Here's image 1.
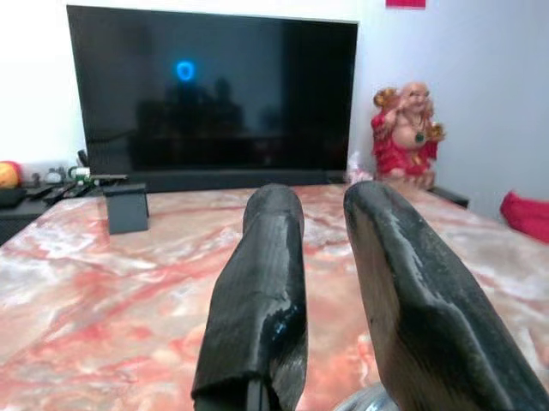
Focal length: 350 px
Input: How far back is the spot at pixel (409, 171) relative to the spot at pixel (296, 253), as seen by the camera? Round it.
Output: about 142 centimetres
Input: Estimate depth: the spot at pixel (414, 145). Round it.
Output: about 147 centimetres
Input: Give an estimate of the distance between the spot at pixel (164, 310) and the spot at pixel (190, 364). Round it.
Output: about 10 centimetres
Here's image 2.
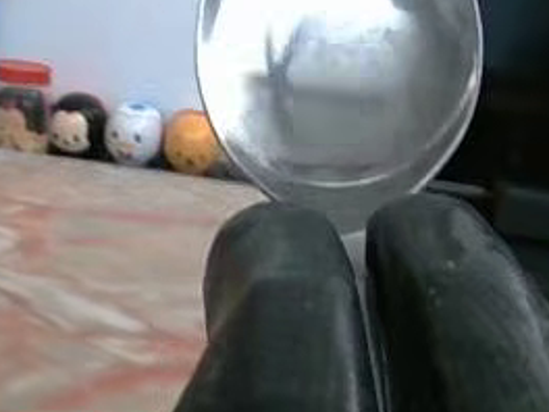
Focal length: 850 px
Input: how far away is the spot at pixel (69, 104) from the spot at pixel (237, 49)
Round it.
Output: about 140 centimetres
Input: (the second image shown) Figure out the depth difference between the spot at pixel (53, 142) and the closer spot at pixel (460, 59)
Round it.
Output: about 132 centimetres
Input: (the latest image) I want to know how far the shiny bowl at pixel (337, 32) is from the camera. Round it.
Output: about 12 centimetres
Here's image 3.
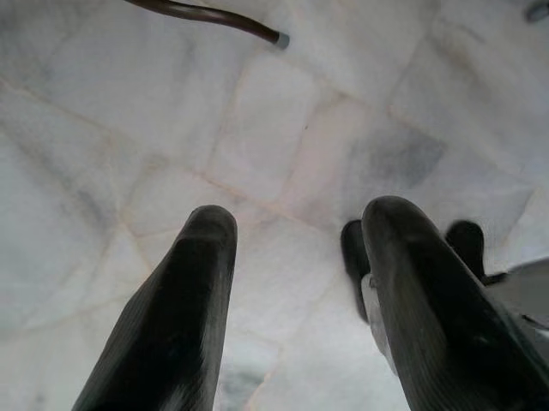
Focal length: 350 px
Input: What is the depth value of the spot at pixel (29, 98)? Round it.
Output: about 66 centimetres
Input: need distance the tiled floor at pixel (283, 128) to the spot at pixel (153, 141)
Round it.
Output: about 25 centimetres
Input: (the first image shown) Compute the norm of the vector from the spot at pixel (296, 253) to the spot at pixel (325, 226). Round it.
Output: about 58 centimetres
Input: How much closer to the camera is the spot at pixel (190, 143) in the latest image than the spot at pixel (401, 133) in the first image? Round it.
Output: 81 centimetres
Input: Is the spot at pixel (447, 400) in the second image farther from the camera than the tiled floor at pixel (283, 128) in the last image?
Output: no
